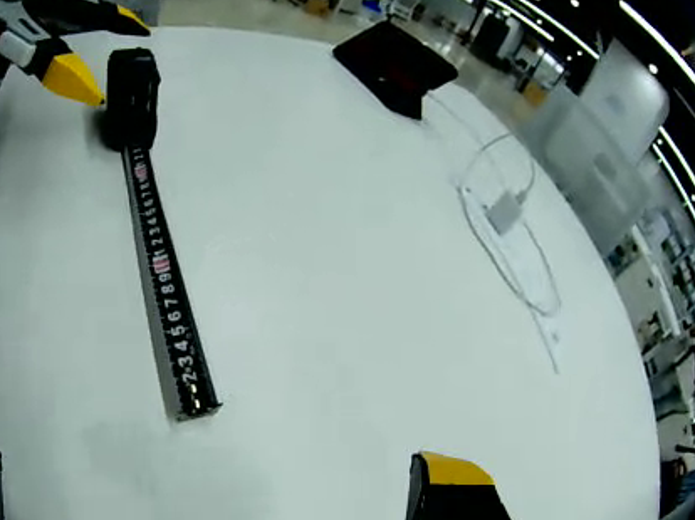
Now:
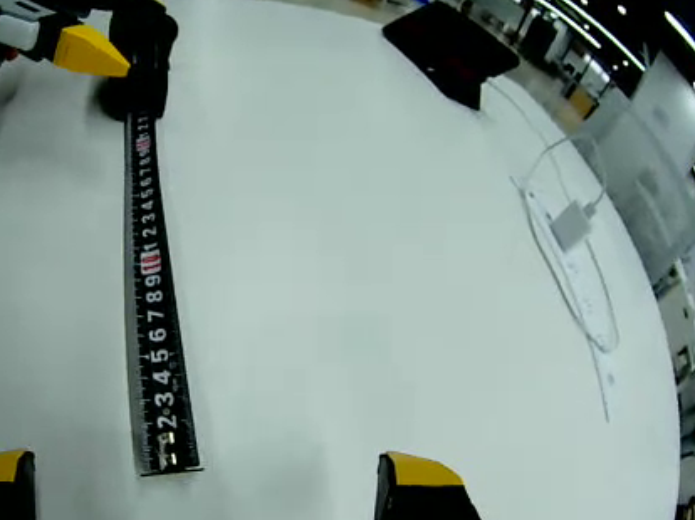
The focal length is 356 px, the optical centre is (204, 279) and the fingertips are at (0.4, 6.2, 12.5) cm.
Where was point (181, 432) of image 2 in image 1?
[201, 383]
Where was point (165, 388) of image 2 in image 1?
[185, 353]
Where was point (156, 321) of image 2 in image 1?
[173, 306]
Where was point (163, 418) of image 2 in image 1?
[186, 375]
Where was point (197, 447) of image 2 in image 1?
[215, 393]
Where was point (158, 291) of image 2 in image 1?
[170, 284]
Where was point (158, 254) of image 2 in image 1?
[167, 257]
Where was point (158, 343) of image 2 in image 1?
[176, 321]
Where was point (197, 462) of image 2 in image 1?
[216, 403]
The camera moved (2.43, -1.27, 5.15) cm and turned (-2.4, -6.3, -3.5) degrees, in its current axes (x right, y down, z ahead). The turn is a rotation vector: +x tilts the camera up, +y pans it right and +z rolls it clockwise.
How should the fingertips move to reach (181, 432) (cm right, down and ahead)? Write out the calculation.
In image 1: (201, 383)
Lens distortion: too large to triangulate
Depth ≈ 13.4 cm
Right of the camera ≈ -1.0 cm
Down from the camera ≈ 6.1 cm
Offset = (right, down, depth) - fingertips = (-1.0, 6.1, 13.4) - (0.4, 6.2, 12.5) = (-1.4, -0.1, 0.9) cm
Between the fingers? maybe
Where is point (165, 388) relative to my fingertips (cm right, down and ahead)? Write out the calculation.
In image 1: (185, 353)
Lens distortion: small
Corrected for the turn = (185, 353) rotated by (2.4, 6.3, 3.5) degrees = (220, 337)
Disparity in x = 220 - 165 = 55 px
Pixels from centre = 220 - 204 = 16 px
Depth = (focal length × move right - pixels from centre × move ahead) / disparity = (356 × 2.43 - 16 × 5.15) / 55 = (865.08 - 82.4) / 55 = 782.68 / 55 = 14.2 cm
Right of the camera ≈ -1.6 cm
Down from the camera ≈ 4.5 cm
Offset = (right, down, depth) - fingertips = (-1.6, 4.5, 14.2) - (0.4, 6.2, 12.5) = (-2.0, -1.7, 1.7) cm
Between the fingers? no
